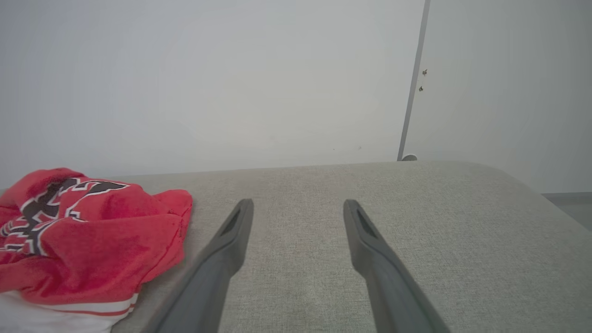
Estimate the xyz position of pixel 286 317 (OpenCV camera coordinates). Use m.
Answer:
(-0.008, 0.124, 0.187)

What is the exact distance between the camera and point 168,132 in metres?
0.557

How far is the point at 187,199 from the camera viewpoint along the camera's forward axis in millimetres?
303

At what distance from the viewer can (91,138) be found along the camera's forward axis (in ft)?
1.843

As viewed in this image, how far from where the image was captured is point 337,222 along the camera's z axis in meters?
0.274

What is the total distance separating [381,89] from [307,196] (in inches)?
13.18

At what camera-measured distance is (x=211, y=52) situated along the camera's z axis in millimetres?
474

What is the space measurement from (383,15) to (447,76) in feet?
0.801

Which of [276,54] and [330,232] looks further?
[276,54]

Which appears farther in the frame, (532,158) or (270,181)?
(532,158)

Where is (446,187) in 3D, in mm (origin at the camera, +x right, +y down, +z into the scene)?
(221, 31, 335)

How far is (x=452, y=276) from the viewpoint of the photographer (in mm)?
208

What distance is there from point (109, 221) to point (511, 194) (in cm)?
47.5

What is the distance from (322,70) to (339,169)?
23.3 cm

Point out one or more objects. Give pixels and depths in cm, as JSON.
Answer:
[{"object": "pale panel", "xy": [499, 92], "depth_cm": 57.5}, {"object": "garment", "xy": [92, 231], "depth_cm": 17.4}]

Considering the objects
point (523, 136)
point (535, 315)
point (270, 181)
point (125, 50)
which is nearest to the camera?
point (535, 315)

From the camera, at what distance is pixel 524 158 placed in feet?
2.202

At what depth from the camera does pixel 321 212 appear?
0.959 ft
